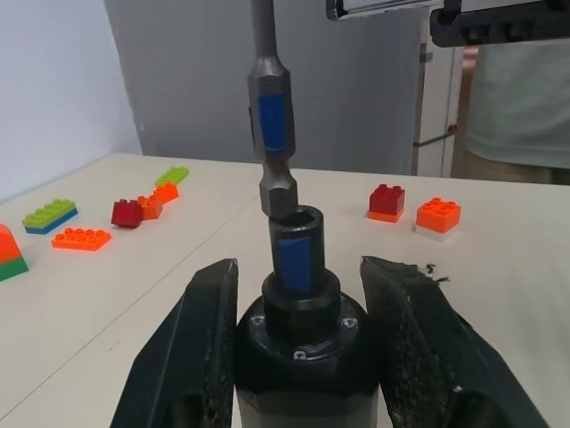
Input: The small red toy brick near (126, 211) doesn't move. Which way, right or left, does the shaft near (269, 79) need to travel in the image to reach it?
A) right B) left
Output: B) left
Input: does moving the shaft near (269, 79) to the small red toy brick near (126, 211) mean bringing it closer to the camera or farther from the camera?
A) farther B) closer
Output: A) farther
Input: Does the small red toy brick near (126, 211) come in narrower than 7 centimetres?
A) No B) Yes
Output: B) Yes
